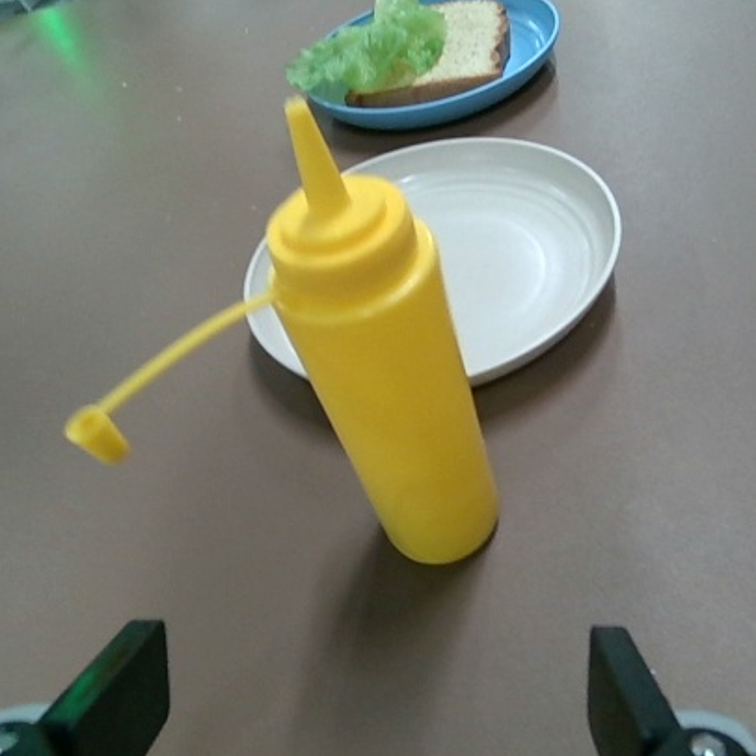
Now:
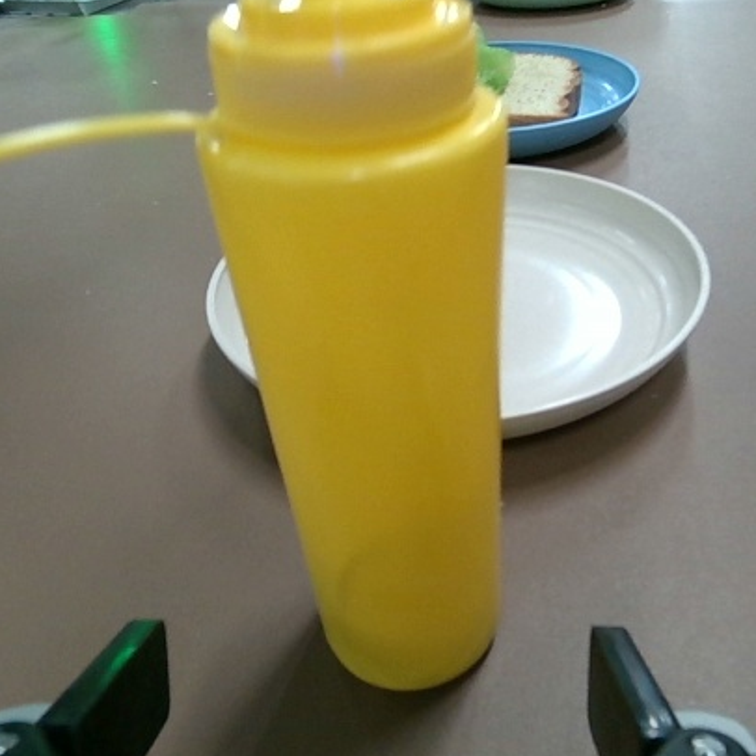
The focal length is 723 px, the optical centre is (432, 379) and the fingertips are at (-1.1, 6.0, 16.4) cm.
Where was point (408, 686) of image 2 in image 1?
[446, 560]
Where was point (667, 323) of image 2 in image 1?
[595, 263]
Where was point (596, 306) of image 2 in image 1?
[541, 252]
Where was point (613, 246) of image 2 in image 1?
[549, 198]
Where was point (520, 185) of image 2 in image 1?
[467, 154]
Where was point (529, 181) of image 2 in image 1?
[475, 154]
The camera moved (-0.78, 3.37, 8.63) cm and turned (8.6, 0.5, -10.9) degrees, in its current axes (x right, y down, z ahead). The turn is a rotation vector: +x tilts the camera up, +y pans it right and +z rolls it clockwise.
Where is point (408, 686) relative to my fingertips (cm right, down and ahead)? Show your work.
Match in image 1: (446, 560)
Lens distortion: small, but the shift is too small to rely on once the turn is undone
Depth by eye ≈ 17.3 cm
Right of the camera = (x - centre x) · depth / focal length = (408 - 432) · 17.3 / 723 = -0.6 cm
Down from the camera = (y - centre y) · depth / focal length = (686 - 379) · 17.3 / 723 = 7.3 cm
From the fingertips = (right, down, depth) - fingertips = (-0.6, 7.3, 17.3) - (-1.1, 6.0, 16.4) = (0.5, 1.3, 0.9) cm
Would closing now pinch that exact spot? maybe
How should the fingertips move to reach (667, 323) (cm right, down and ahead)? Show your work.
Match in image 1: (595, 263)
Lens distortion: small
Corrected for the turn = (595, 263) rotated by (-8.6, -0.5, 10.9) degrees = (595, 404)
Parallax in y = 404 - 323 = 81 px
Pixels from centre = 404 - 379 = 25 px
Depth = (focal length · move down - pixels from centre · move ahead) / parallax = (723 · 3.37 - 25 · 8.63) / 81 = (2436.51 - 215.75) / 81 = 2220.76 / 81 = 27.4 cm
Right of the camera = (x - centre x) · depth / focal length = (667 - 432) · 27.4 / 723 = 8.9 cm
Down from the camera = (y - centre y) · depth / focal length = (323 - 379) · 27.4 / 723 = -2.1 cm
From the fingertips = (right, down, depth) - fingertips = (8.9, -2.1, 27.4) - (-1.1, 6.0, 16.4) = (10.0, -8.1, 11.0) cm
Would closing now pinch that exact spot? no
